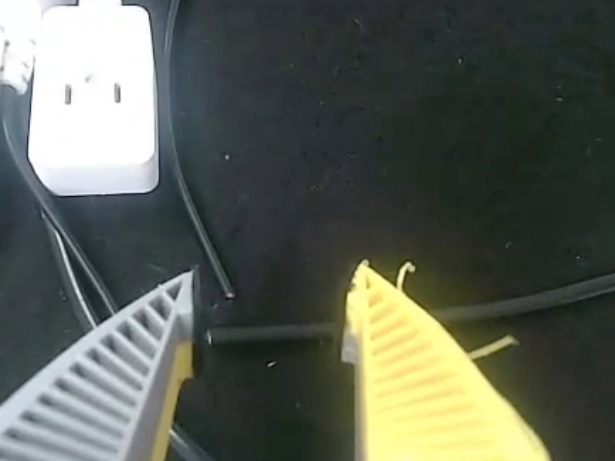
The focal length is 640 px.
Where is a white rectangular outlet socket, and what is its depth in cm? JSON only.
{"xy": [95, 97], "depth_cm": 16.3}
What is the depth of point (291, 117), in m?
0.194
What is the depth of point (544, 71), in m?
0.207
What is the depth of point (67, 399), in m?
0.093
